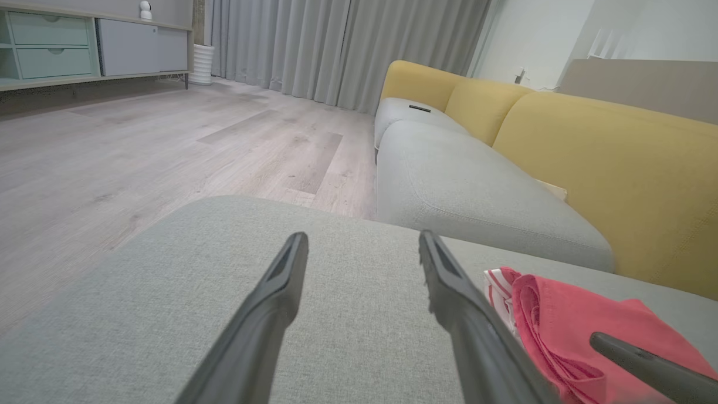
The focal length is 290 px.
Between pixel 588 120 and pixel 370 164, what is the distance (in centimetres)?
117.0

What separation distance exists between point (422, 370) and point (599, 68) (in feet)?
5.893

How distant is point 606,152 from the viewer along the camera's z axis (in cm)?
84.6

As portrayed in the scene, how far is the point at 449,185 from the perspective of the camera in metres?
0.730

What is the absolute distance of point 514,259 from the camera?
439 mm

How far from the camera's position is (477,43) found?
10.848 feet

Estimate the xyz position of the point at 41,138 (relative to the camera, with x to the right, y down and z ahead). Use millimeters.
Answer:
(-1387, -281, 1198)

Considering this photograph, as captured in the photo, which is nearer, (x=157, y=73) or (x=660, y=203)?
(x=660, y=203)

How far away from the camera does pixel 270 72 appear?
3553mm

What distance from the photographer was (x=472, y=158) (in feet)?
3.312

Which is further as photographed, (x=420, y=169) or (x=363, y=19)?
(x=363, y=19)

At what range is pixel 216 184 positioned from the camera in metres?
1.189

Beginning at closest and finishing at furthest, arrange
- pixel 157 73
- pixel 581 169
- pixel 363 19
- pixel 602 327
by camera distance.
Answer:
1. pixel 602 327
2. pixel 581 169
3. pixel 157 73
4. pixel 363 19

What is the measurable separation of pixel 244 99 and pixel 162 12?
0.994m

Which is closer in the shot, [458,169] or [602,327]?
[602,327]

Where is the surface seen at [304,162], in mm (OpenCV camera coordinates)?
(-307, -220, 1634)

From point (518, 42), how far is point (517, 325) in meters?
2.701

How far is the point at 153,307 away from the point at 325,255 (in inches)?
6.66

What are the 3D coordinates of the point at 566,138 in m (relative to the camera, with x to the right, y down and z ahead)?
(0.765, -0.236, 1.042)

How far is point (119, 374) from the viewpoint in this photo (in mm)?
180

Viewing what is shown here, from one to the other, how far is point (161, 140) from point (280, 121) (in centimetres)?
102.6

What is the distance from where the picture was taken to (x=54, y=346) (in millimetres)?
188

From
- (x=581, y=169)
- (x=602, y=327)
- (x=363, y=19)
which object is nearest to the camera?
(x=602, y=327)
